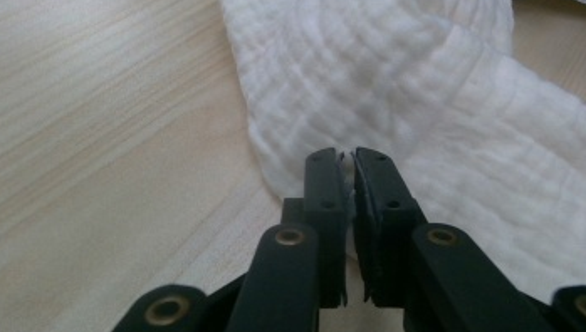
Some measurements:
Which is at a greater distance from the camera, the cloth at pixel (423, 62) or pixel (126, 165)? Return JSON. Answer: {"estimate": "pixel (126, 165)"}
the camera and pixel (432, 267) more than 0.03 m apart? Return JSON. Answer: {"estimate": true}
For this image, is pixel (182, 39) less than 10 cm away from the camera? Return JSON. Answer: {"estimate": false}
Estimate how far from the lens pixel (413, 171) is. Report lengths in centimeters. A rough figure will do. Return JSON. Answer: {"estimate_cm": 11}
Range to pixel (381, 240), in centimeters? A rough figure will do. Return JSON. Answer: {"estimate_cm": 7}
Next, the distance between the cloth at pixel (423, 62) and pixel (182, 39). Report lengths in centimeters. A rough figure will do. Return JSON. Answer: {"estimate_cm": 10}
